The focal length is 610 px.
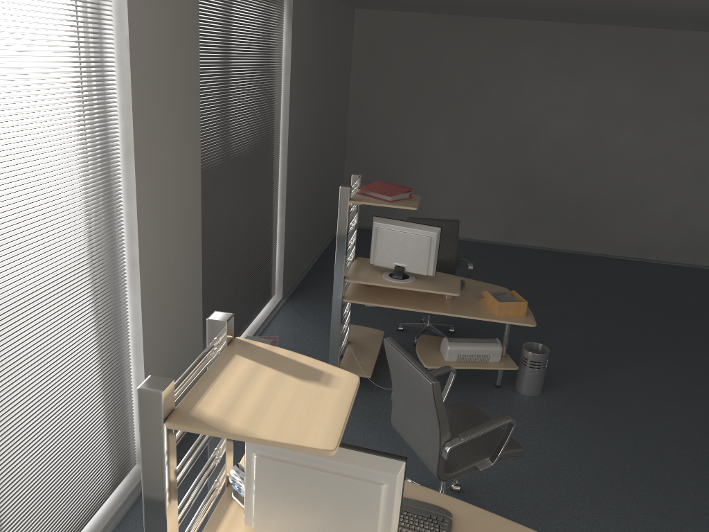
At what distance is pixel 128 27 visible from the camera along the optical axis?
2.81 m

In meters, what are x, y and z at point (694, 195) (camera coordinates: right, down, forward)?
(4.52, -0.93, 8.16)

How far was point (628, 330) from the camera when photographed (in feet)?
20.4

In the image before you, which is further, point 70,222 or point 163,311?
point 163,311

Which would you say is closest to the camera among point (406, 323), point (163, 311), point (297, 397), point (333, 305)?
point (297, 397)

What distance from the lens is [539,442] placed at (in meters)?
4.23

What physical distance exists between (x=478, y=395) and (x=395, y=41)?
17.3 ft

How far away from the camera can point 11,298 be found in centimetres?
235

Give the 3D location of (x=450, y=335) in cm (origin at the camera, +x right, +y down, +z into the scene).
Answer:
(90, 65, 577)

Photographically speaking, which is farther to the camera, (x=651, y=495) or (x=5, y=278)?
(x=651, y=495)

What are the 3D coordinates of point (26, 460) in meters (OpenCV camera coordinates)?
(-1.37, 0.81, 2.56)

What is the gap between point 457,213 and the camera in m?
8.78

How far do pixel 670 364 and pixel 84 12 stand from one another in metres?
5.33

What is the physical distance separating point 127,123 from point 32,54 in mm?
545

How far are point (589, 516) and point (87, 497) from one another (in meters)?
2.77

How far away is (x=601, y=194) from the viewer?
8359mm

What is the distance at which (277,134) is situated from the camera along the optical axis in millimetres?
5576

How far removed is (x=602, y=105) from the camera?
8.01 metres

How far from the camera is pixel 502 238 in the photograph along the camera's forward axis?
28.8 ft

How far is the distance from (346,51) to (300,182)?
2.51 metres

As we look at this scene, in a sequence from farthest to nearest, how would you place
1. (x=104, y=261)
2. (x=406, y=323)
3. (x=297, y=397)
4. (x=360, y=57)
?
1. (x=360, y=57)
2. (x=406, y=323)
3. (x=104, y=261)
4. (x=297, y=397)

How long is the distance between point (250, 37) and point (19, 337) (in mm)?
2976

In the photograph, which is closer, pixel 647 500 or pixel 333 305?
pixel 647 500
